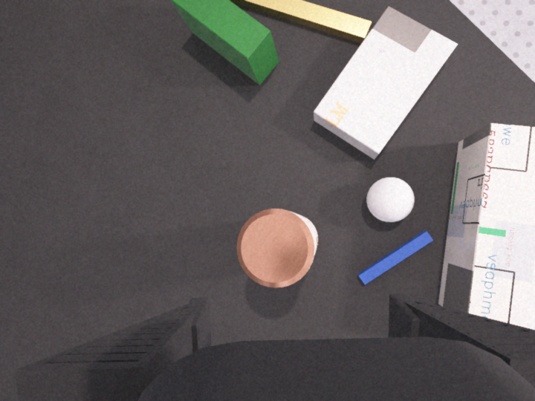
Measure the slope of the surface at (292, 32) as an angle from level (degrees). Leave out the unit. 0
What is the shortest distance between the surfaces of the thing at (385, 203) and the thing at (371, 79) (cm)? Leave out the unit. 2.3
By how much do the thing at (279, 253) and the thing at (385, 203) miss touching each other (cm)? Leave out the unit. 5.5
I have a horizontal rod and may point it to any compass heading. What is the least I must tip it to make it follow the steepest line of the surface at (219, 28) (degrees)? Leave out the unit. 0
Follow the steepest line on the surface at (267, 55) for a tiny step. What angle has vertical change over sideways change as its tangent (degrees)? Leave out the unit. 90
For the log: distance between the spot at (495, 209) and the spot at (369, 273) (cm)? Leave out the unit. 12.2
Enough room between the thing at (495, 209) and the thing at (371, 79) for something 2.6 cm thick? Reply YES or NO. YES.
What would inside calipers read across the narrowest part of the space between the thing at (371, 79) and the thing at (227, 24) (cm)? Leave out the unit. 7.0
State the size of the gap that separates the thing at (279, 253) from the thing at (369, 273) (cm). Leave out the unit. 4.8
